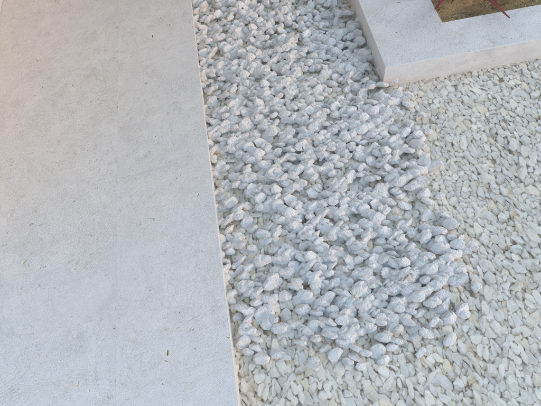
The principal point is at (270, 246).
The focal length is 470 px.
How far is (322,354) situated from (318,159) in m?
0.84

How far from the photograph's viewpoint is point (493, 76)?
2.13m

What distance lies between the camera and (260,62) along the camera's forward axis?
2.29 m

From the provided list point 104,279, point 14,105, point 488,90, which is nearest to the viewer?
point 104,279

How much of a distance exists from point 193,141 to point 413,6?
126cm

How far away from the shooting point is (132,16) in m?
2.50

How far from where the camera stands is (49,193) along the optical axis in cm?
197

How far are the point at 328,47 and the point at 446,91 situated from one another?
1.97 ft

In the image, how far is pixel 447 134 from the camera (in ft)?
6.55

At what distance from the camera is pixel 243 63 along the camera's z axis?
2.28m

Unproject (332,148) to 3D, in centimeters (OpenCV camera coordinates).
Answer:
(26, -42, 197)

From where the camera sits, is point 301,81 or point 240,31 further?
point 240,31

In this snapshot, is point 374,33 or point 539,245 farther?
point 374,33

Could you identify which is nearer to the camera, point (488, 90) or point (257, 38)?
point (488, 90)

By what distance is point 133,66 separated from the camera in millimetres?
2309

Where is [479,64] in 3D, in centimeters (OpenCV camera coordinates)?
(96, -83, 213)

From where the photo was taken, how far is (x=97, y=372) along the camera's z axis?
5.19 feet

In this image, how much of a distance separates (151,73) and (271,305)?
1343mm

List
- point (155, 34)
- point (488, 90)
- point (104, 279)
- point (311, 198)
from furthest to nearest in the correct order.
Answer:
1. point (155, 34)
2. point (488, 90)
3. point (311, 198)
4. point (104, 279)

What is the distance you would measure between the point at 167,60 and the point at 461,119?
55.8 inches

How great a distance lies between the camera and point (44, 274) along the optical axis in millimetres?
1784

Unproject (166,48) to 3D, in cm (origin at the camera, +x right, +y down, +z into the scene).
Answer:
(-53, -100, 235)

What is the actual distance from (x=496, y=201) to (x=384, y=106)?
631 millimetres
